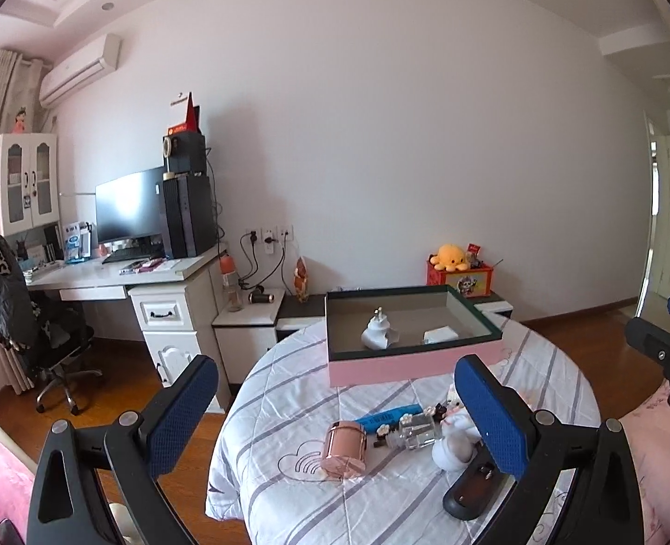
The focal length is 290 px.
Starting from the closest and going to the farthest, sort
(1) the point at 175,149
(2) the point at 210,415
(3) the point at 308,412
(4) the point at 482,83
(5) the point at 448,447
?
(5) the point at 448,447 < (3) the point at 308,412 < (1) the point at 175,149 < (2) the point at 210,415 < (4) the point at 482,83

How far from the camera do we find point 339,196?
4.738ft

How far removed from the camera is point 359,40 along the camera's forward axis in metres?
1.198

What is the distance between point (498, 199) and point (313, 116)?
116.0 centimetres

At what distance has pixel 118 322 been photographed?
5.290 feet

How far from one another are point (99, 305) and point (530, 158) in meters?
3.142

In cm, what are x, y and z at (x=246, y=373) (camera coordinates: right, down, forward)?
(-43.2, 49.1, 129.3)

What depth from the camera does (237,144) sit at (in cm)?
134.2

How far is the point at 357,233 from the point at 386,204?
0.217 meters

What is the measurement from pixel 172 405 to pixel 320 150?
146.4 cm

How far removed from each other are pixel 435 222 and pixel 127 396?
79.44 inches

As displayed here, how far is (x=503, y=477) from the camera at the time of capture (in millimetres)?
192

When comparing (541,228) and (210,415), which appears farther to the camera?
(541,228)

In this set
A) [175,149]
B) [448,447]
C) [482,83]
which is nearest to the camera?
[448,447]

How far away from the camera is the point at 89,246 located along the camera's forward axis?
138.9 centimetres

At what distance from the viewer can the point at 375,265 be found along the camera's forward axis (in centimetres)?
155.4

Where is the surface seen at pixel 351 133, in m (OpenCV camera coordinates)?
(0.088, -0.718, 1.355)

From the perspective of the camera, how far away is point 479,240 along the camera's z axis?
1538mm

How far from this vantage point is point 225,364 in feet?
4.191

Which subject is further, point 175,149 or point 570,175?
point 570,175

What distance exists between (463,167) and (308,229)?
93.7 cm

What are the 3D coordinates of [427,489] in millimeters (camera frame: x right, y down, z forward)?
(93, 217, 215)

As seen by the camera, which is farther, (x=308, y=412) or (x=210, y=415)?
(x=210, y=415)
